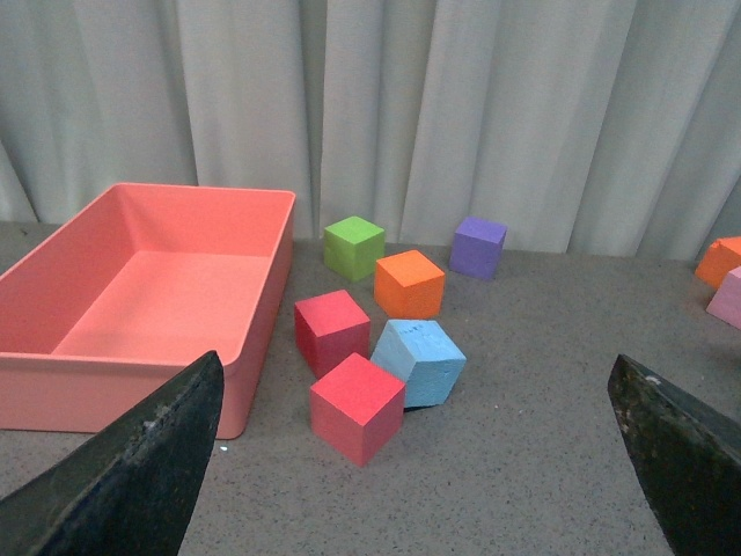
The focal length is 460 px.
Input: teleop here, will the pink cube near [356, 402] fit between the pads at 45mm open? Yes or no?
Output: No.
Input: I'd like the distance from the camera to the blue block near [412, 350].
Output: 416mm.
